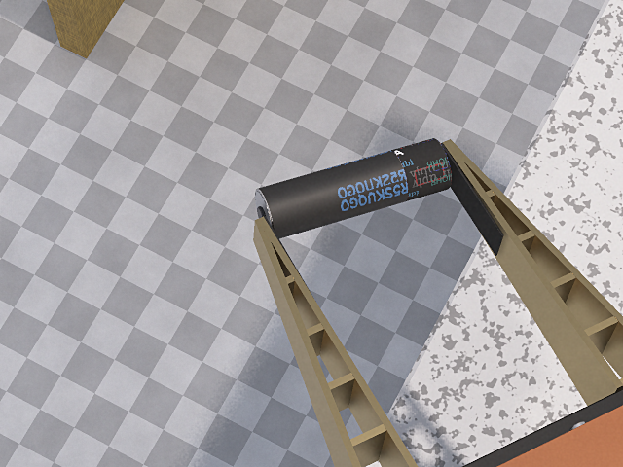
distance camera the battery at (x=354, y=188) 53.7 centimeters
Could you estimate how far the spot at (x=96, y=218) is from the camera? 160.8 centimeters
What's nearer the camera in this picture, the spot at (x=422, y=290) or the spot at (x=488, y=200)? the spot at (x=488, y=200)
